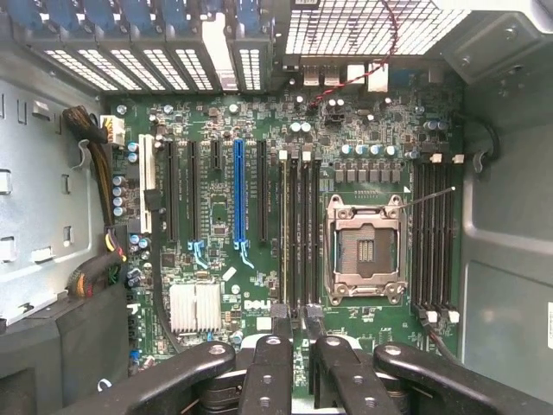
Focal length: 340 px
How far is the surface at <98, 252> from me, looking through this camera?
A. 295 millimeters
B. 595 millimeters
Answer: A
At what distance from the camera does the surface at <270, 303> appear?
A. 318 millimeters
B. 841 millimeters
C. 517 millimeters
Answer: A
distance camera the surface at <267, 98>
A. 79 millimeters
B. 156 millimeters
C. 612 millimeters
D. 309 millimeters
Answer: D
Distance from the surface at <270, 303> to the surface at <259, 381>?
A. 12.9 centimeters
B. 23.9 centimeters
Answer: B
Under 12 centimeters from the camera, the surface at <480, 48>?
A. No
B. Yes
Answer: A
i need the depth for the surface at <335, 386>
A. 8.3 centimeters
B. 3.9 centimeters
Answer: A
